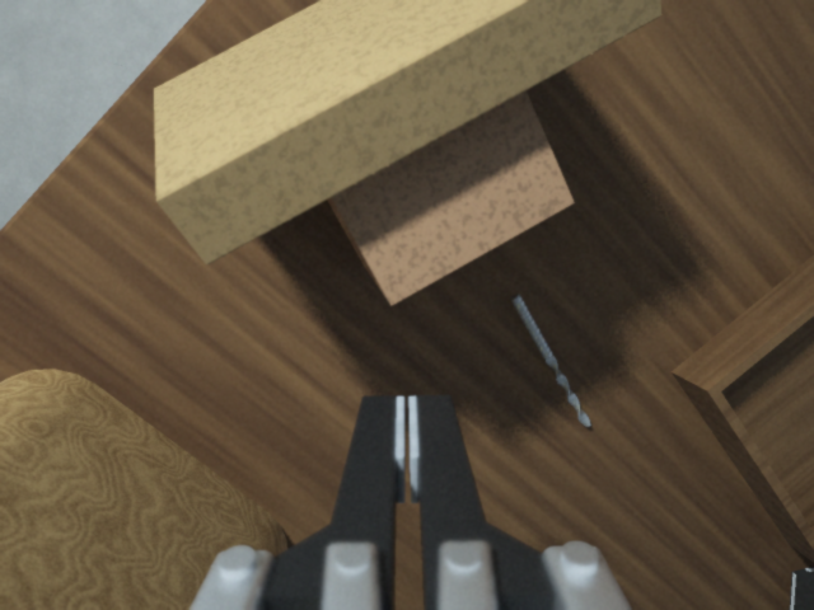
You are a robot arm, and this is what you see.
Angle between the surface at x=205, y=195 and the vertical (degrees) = 66 degrees
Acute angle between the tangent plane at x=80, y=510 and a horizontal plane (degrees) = 90 degrees
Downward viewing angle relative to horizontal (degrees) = 74 degrees
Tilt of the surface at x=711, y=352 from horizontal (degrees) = 90 degrees
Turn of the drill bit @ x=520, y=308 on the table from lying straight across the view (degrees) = 59 degrees
